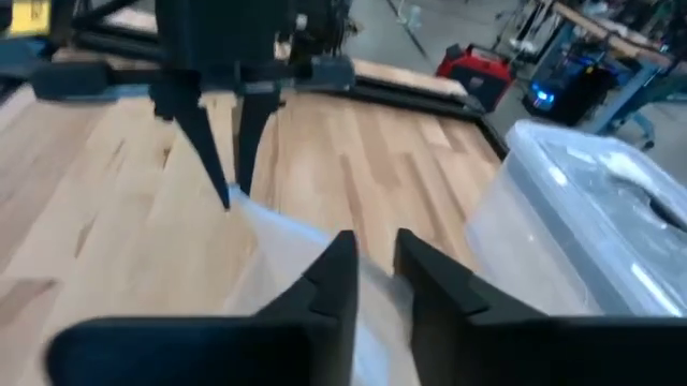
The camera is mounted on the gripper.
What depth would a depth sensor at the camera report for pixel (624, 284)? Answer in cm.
24.8 cm

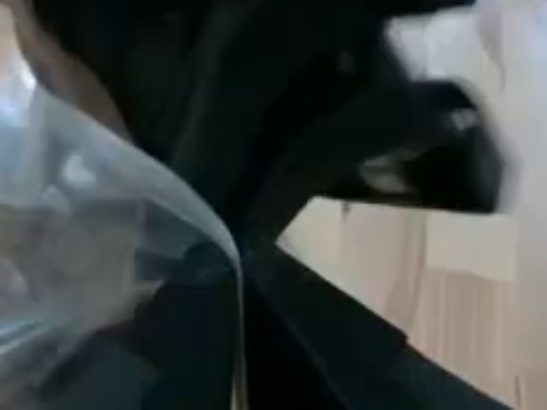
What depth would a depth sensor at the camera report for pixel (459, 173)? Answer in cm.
19.0 cm

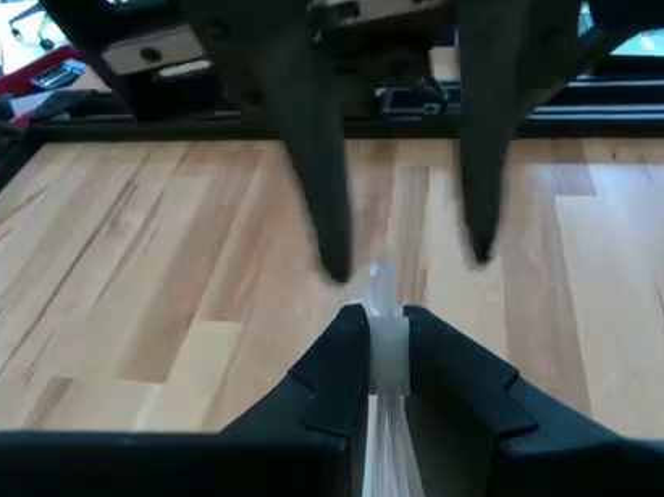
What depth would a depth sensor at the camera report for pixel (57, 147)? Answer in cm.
57.7 cm

